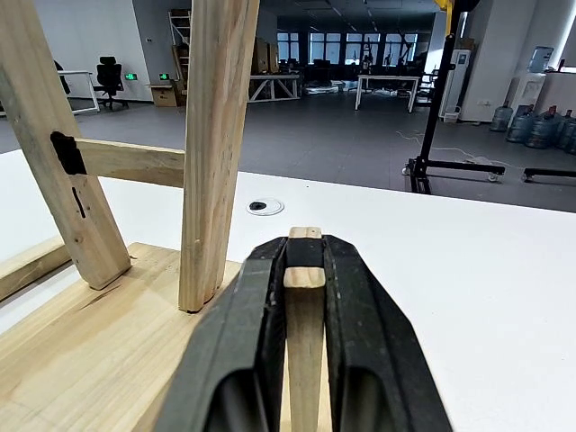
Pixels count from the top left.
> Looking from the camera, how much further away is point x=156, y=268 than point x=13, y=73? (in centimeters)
Approx. 9.2 cm.
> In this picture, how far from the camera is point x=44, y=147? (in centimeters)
Approx. 16.5 cm.
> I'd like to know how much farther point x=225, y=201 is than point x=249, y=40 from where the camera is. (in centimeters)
Approx. 4.0 cm.
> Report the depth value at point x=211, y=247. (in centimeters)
Approx. 17.1 cm.
